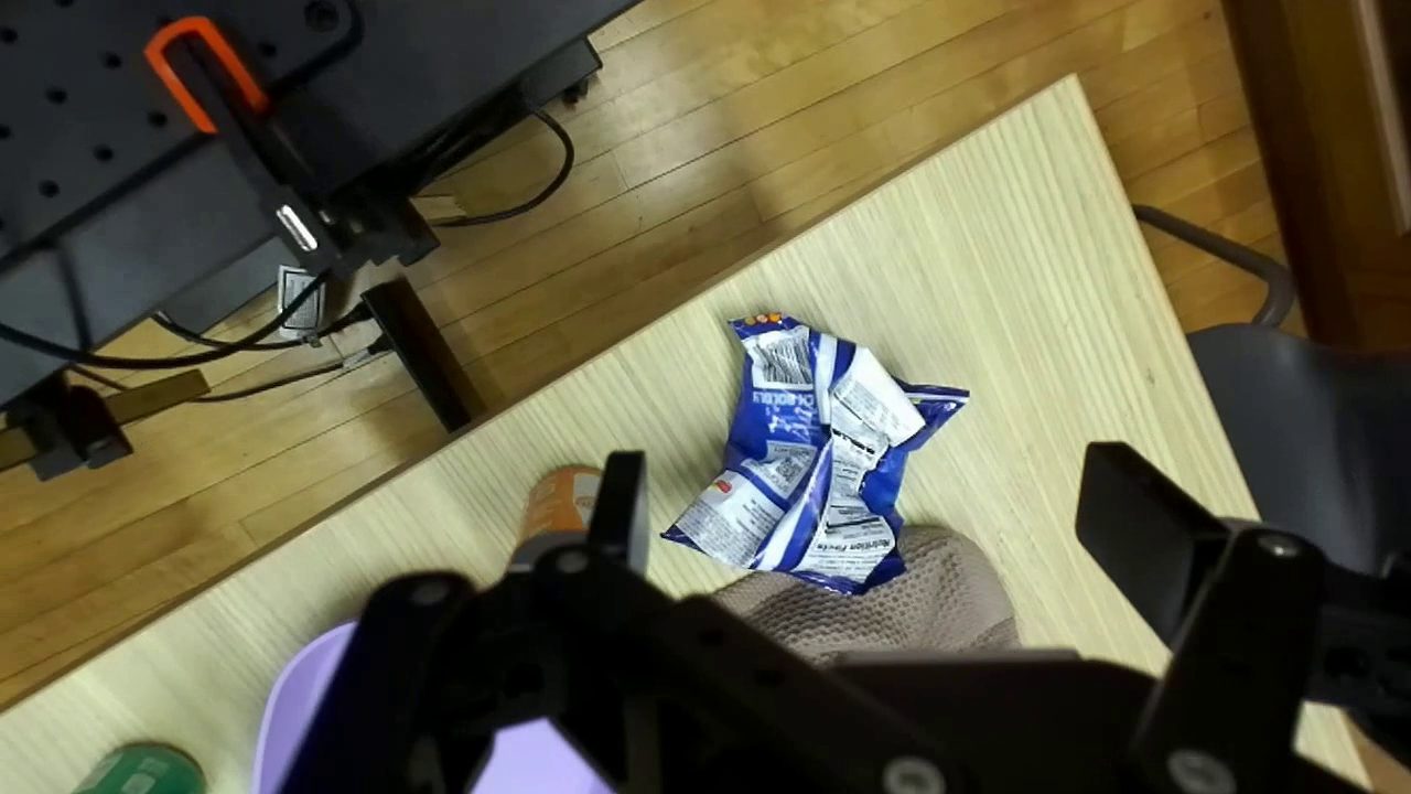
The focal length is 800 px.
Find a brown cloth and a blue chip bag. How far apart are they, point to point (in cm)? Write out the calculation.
Brown cloth: pixel (938, 610), depth ≈ 45.1 cm
Blue chip bag: pixel (796, 516), depth ≈ 37.4 cm
Gap in the image plane ≈ 10.9 cm
Depth gap = 45.1 - 37.4 = 7.7 cm
Straight-line distance = √(gap in the image plane² + depth gap²) = √(10.9² + 7.7²) = 13.3 cm
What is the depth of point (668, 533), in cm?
38.3
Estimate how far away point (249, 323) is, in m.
1.047
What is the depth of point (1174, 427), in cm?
47.4
